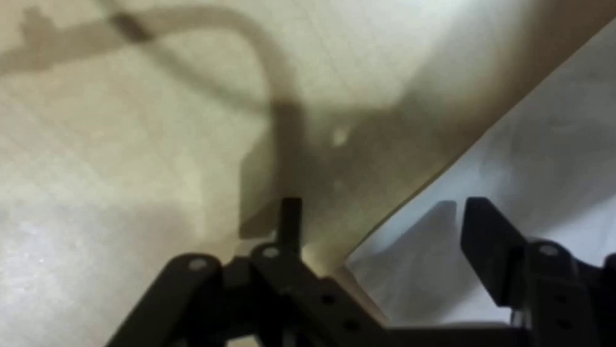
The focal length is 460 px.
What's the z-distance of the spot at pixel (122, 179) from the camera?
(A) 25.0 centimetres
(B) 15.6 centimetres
B
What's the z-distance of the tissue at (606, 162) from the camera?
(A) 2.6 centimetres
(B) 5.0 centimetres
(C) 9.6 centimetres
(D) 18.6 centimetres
D
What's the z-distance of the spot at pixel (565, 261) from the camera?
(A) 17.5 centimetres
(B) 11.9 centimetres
B
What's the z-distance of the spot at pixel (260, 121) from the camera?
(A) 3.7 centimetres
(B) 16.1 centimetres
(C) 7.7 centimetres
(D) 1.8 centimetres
B
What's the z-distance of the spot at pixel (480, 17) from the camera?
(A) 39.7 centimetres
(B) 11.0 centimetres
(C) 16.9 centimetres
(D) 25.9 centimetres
C
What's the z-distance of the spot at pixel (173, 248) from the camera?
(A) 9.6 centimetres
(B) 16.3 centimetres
B
